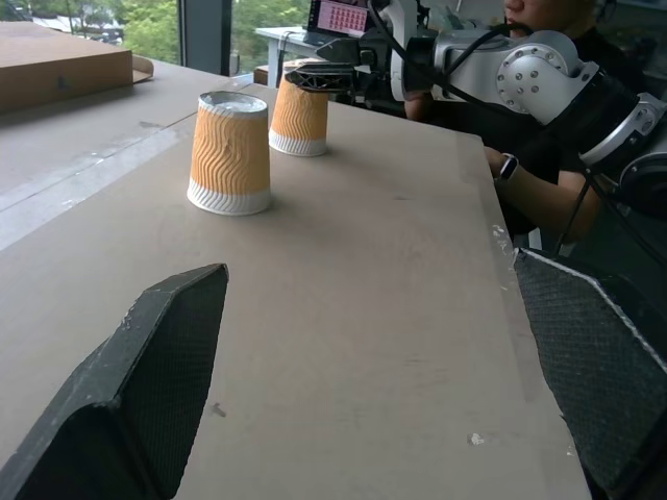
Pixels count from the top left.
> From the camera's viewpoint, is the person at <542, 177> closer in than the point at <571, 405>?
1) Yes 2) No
2
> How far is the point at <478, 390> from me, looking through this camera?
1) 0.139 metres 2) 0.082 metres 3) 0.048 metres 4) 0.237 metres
4
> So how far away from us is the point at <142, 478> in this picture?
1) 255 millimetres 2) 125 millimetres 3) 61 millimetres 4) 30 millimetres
3
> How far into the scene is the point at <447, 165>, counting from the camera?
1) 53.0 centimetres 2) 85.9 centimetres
1
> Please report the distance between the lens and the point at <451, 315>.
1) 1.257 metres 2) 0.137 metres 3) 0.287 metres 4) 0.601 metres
3
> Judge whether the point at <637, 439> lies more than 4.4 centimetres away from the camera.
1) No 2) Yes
2
